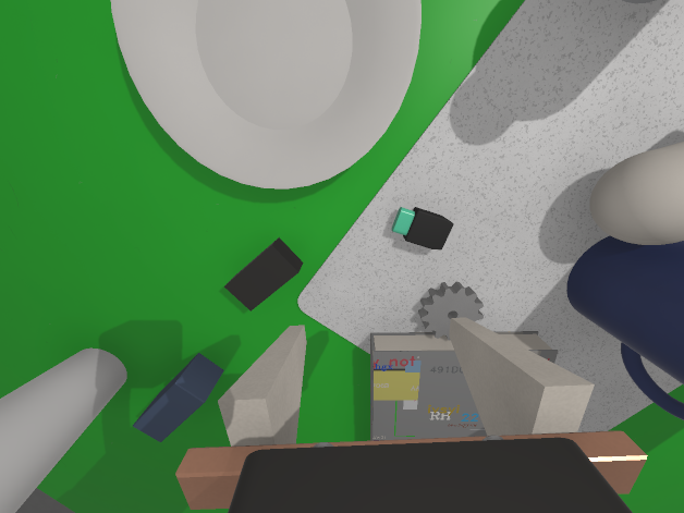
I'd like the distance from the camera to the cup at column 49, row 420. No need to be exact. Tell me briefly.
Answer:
Roughly 184 mm from the viewpoint.
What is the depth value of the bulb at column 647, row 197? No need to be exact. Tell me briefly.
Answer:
About 134 mm from the camera.
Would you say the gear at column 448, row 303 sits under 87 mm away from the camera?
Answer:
No.
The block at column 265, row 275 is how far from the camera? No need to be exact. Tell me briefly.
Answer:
188 mm from the camera.
